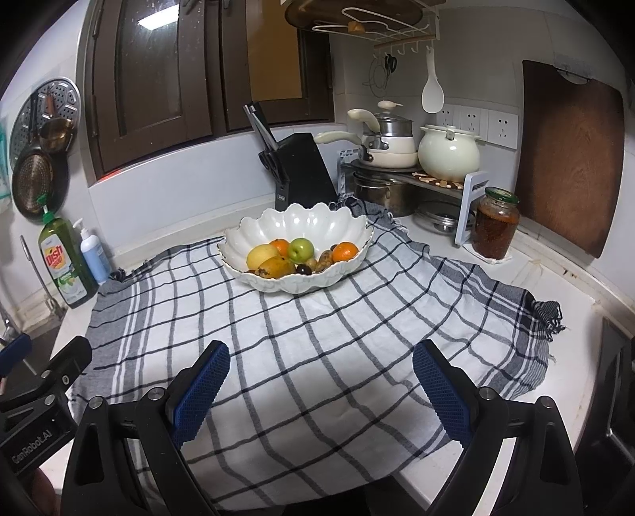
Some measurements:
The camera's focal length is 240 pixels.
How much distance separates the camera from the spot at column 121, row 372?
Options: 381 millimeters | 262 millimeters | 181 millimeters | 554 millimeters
262 millimeters

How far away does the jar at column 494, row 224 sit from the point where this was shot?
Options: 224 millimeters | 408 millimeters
408 millimeters

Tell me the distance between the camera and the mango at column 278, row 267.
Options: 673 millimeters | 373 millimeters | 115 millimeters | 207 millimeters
373 millimeters

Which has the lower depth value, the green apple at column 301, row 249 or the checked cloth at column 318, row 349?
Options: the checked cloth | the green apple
the checked cloth

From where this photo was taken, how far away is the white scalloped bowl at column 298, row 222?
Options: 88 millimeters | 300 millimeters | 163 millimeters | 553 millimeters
553 millimeters

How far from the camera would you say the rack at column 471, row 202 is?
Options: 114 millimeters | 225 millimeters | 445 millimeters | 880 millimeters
445 millimeters

